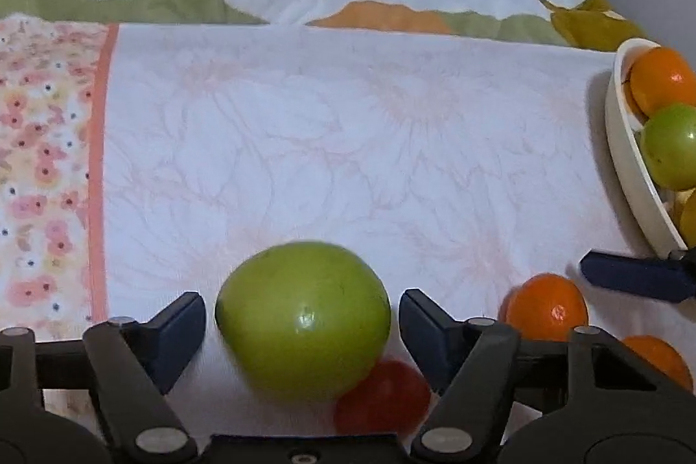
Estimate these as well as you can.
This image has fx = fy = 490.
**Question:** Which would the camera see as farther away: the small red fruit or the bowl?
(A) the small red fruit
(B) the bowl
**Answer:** B

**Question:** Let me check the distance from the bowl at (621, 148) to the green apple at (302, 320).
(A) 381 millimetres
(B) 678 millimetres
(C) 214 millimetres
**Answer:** C

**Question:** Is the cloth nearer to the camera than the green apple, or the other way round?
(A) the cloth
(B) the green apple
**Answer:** B

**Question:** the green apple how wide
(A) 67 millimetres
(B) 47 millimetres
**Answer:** B

